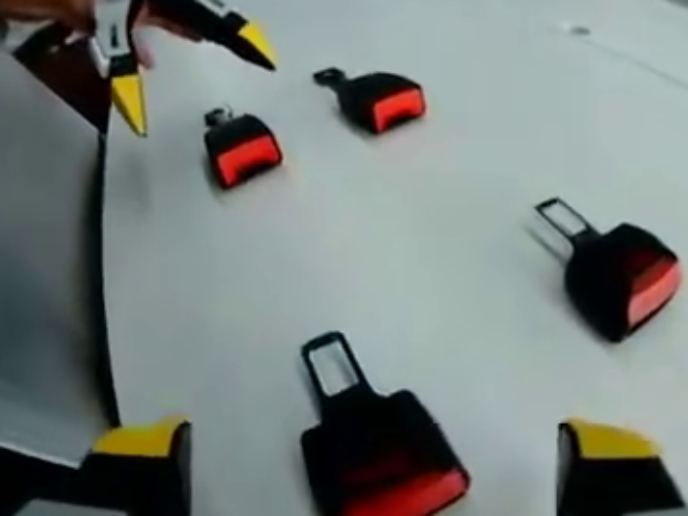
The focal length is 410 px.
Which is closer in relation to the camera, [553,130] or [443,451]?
[443,451]

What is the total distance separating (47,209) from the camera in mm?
271

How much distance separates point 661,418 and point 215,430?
19.9cm

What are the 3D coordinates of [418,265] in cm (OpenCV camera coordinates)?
(3.9, 0.4, 21.0)

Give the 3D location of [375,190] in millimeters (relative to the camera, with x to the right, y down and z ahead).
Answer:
(20, -43, 257)

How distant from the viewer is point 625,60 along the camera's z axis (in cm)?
35.7

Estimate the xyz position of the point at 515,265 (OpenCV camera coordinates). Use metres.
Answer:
(0.088, 0.004, 0.198)

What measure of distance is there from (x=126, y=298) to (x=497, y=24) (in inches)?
21.71

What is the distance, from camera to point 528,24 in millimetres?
464

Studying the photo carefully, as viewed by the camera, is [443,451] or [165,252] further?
[165,252]

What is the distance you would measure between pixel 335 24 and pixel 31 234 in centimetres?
52.3

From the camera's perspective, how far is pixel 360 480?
0.12m

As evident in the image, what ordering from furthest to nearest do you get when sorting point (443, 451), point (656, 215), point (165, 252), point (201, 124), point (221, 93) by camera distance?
point (221, 93), point (201, 124), point (165, 252), point (656, 215), point (443, 451)

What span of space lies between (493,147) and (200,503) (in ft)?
0.91

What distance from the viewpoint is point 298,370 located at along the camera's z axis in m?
0.18

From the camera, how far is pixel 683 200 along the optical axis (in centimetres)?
20.3

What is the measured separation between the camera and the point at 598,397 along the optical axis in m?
0.14

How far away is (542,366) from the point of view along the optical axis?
0.521 feet

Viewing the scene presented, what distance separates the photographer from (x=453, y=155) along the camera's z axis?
270 mm

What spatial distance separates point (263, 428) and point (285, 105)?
30.5 centimetres

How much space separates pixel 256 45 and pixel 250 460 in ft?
0.96

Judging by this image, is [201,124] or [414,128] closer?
[414,128]

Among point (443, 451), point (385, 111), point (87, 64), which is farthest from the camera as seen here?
point (87, 64)
